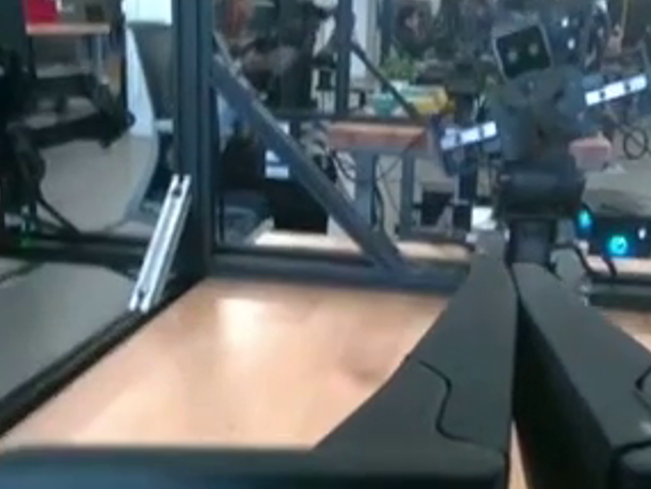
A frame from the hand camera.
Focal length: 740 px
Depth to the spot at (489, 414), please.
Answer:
Roughly 6.2 centimeters from the viewpoint.
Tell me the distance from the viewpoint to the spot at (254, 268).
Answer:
82.8 centimeters from the camera.
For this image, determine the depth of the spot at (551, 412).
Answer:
7.6 centimeters from the camera.
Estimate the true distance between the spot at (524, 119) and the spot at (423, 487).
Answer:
My estimate is 57.1 centimeters.
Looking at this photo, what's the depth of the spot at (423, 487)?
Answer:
The depth is 3.4 centimeters.
